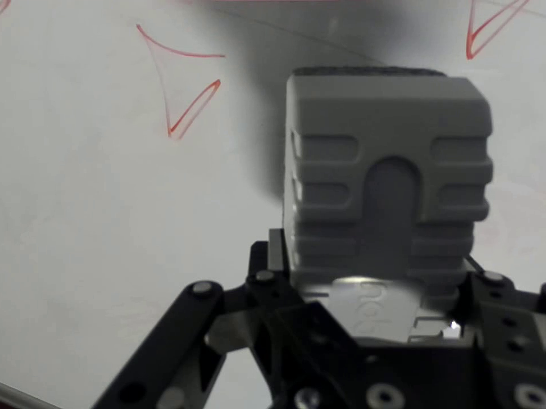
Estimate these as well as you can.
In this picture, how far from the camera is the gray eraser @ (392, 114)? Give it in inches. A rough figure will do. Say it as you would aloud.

Four inches

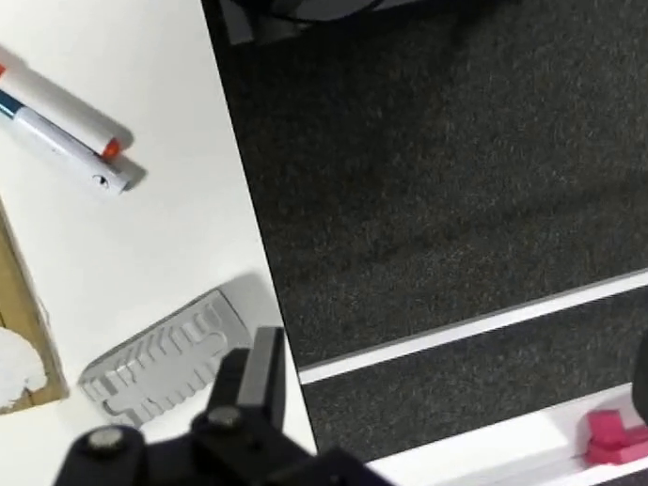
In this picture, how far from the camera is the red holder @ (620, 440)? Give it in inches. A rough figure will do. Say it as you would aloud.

Twenty-seven inches

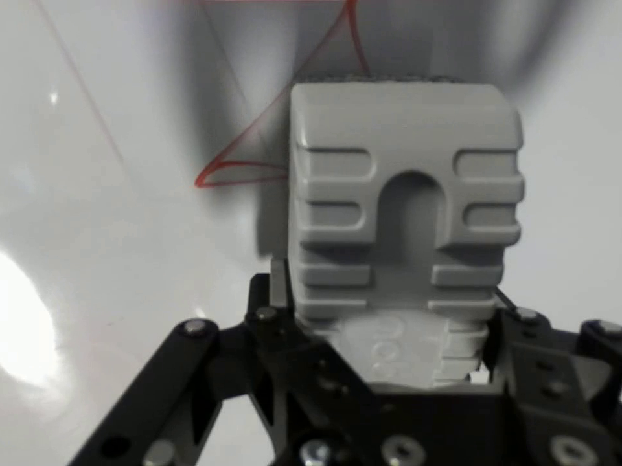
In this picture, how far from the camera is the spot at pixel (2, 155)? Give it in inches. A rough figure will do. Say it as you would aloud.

Five inches

